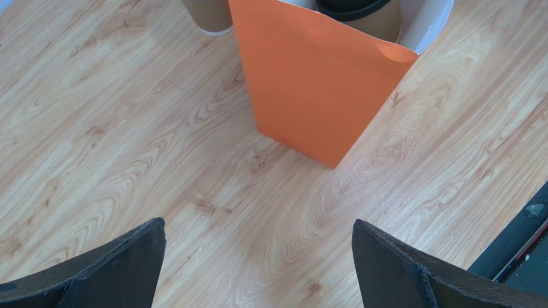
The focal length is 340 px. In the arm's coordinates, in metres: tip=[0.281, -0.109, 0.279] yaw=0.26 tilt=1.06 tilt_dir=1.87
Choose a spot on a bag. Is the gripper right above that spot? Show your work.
Bag: at (324, 85)
Where the gripper would land: (276, 243)
Offset right in the image ≈ 0.039 m
Offset up in the image ≈ 0.103 m
Image right, in the arm's axes = (cos(yaw), sin(yaw)) = (cos(0.26), sin(0.26)) = (0.966, 0.257)
Image up, in the arm's axes = (-sin(yaw), cos(yaw)) = (-0.257, 0.966)
Move = offset right * image right + offset up * image up = 0.039 * (0.966, 0.257) + 0.103 * (-0.257, 0.966) = (0.011, 0.110) m
New position = tip + move = (0.281, -0.109) + (0.011, 0.110) = (0.292, 0.001) m
Distance to move = sqrt(0.011^2 + 0.110^2) = 0.111 m
Lined up (within 0.02 m)? 0.111 >= 0.02, so no
